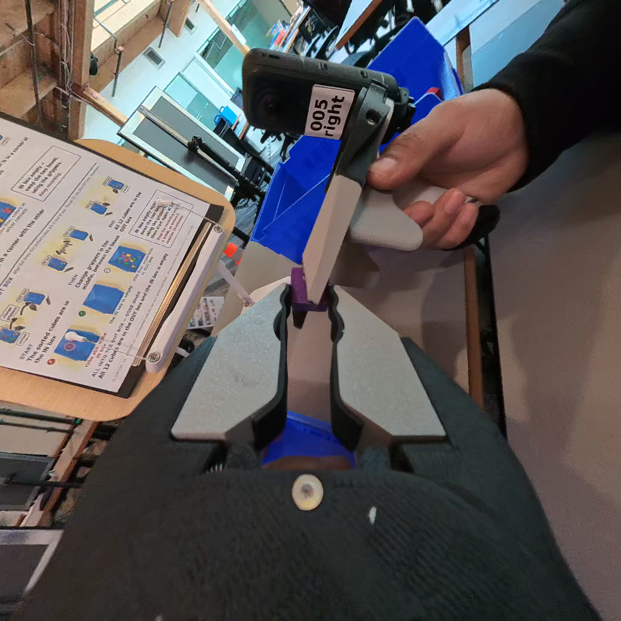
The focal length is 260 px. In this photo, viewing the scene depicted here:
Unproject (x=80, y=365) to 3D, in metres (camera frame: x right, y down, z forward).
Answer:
(-0.248, 0.060, 0.281)

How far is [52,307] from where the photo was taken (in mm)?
289

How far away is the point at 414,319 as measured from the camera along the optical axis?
0.823ft

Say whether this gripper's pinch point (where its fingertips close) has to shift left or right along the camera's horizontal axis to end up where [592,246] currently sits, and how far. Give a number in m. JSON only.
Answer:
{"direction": "right", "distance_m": 0.191}

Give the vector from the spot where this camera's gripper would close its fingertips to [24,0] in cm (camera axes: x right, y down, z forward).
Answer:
(-349.8, -377.7, 303.7)

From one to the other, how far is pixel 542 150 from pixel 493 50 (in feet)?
1.024

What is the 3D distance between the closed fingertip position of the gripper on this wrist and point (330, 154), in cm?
41.6

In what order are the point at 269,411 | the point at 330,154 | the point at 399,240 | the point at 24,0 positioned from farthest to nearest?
the point at 24,0, the point at 330,154, the point at 399,240, the point at 269,411

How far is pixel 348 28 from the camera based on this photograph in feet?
4.237

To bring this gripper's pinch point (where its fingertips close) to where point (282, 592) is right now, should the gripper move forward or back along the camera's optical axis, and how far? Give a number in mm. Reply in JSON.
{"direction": "back", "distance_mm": 114}

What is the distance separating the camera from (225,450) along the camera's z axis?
2.49 inches

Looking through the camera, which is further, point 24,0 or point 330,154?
point 24,0

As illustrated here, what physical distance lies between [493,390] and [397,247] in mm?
128

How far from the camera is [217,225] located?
0.368 metres

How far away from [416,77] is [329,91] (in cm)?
28.3

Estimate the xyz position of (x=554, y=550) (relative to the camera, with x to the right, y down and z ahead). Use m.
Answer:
(0.043, 0.042, 0.046)

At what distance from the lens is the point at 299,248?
1.346 feet

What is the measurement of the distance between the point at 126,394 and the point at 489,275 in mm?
383

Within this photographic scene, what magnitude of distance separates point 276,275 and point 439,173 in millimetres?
380

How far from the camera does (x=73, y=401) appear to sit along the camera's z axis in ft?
0.894

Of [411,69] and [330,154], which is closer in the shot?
[411,69]

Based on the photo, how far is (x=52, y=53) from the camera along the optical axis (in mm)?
3981

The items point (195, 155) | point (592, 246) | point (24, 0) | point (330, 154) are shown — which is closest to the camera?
point (592, 246)

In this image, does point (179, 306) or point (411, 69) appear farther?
point (411, 69)

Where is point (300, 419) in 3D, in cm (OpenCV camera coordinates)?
(-0.6, 6.6, 15.8)

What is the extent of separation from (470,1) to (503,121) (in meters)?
0.537

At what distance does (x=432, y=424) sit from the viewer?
0.216 ft
